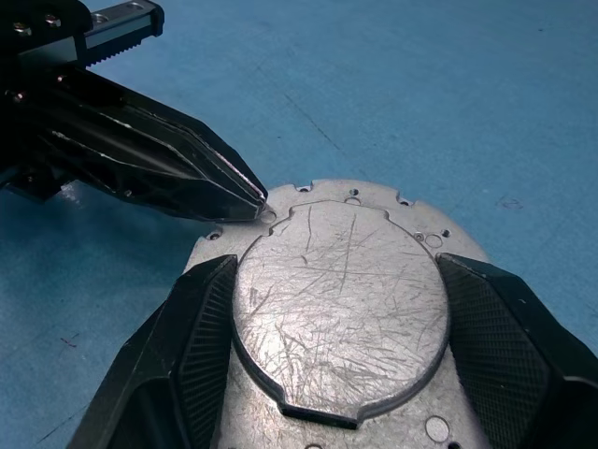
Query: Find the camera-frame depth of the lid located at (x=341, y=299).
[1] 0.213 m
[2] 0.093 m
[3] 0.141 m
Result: 2
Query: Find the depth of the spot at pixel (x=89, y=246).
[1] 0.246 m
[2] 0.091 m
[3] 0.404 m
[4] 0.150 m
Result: 4
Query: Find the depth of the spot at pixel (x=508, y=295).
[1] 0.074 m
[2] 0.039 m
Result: 1
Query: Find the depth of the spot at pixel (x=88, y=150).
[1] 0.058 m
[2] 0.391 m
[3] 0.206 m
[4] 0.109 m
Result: 4
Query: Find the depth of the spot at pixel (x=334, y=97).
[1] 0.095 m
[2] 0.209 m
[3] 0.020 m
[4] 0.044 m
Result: 2
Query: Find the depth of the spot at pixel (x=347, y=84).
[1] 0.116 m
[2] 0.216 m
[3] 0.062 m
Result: 2
